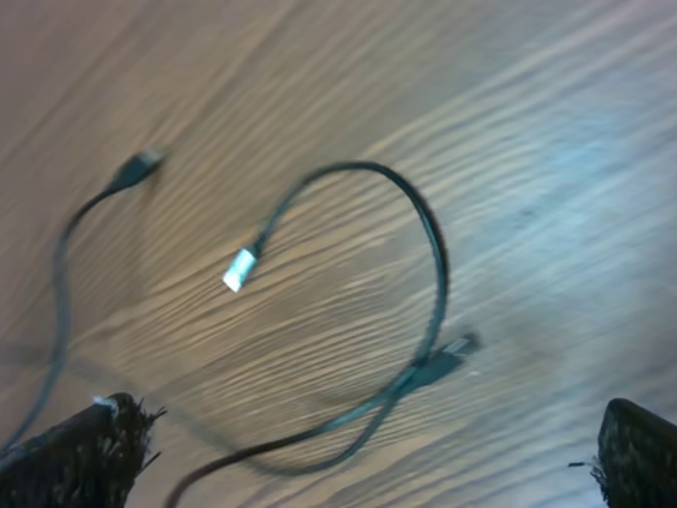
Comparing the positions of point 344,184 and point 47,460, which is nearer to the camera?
point 47,460

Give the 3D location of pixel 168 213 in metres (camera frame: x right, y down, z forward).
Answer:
(-0.129, -0.031, 0.363)

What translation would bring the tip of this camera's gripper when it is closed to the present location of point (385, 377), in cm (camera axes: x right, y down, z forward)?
(2.0, 3.7, 17.0)

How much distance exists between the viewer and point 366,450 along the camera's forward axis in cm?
27.1

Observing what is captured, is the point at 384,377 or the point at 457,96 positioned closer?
the point at 457,96

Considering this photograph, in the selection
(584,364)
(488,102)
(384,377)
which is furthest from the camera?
(384,377)

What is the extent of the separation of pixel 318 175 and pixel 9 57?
1.330ft

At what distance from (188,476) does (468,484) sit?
215mm

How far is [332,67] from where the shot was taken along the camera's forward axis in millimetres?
287

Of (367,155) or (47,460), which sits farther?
(367,155)

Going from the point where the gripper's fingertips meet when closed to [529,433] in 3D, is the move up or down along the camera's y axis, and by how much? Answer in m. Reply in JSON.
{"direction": "down", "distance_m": 0.056}

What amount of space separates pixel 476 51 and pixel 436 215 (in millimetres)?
90

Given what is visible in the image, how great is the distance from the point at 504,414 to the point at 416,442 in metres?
0.053

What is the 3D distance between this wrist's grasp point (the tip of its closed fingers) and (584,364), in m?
0.160

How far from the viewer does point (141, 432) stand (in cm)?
9.7

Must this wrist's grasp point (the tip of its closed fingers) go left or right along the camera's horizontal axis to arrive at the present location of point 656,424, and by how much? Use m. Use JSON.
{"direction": "right", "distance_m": 0.047}

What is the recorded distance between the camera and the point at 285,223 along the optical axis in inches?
11.97

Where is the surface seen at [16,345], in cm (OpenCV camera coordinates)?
(-31.3, 8.9, 47.3)

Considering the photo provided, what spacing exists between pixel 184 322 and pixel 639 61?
0.328 meters

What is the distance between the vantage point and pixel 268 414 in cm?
30.9

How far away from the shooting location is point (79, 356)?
1.374 feet

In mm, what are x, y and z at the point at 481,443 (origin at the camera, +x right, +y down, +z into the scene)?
(76, 100, 235)

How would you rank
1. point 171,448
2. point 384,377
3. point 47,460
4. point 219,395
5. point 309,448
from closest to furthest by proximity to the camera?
point 47,460, point 384,377, point 309,448, point 219,395, point 171,448

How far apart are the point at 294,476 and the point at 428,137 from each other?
0.746 ft

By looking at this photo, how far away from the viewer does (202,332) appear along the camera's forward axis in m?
0.342

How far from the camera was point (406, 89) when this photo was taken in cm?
26.0

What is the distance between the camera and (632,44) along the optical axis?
0.656ft
